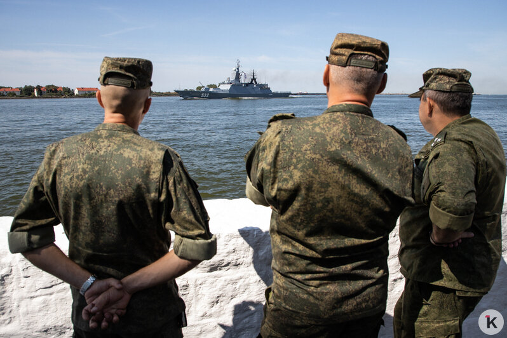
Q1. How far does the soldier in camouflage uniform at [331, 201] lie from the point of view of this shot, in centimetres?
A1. 141.3

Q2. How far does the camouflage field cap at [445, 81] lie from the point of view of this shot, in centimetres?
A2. 178.7

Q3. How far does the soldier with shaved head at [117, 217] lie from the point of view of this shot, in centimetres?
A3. 139.2

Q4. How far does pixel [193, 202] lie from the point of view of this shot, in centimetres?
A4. 141.1

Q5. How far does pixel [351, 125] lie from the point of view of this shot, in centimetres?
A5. 144.7

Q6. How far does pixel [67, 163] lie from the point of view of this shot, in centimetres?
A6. 140.5

